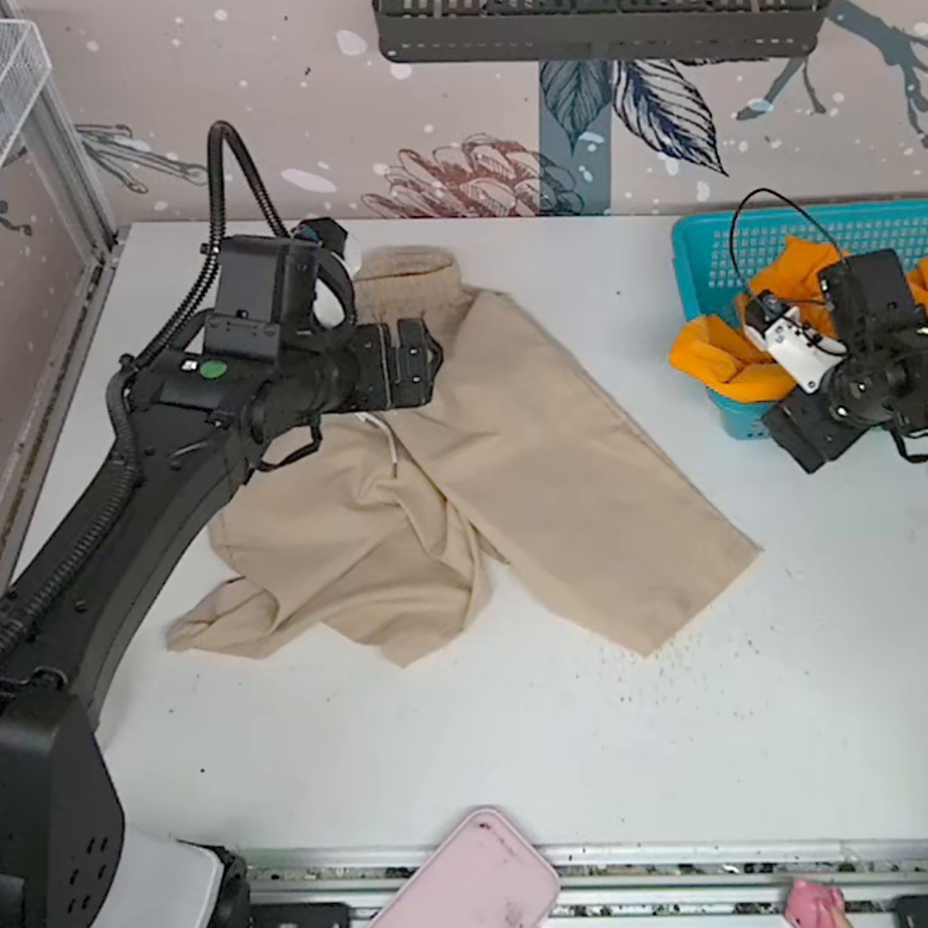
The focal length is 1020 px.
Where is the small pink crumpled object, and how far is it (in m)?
(819, 911), 0.733 m
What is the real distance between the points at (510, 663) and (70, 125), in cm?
76.8
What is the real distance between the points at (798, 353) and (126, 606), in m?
0.587
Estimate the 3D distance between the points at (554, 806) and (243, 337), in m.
0.458
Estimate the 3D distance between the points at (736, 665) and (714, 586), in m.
0.072
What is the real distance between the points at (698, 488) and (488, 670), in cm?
27.0
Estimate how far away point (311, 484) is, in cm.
98.0
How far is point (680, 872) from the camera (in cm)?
80.7
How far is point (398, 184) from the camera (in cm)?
122.8
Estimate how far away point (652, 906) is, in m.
0.774
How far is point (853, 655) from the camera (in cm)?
89.1
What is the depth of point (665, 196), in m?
1.241
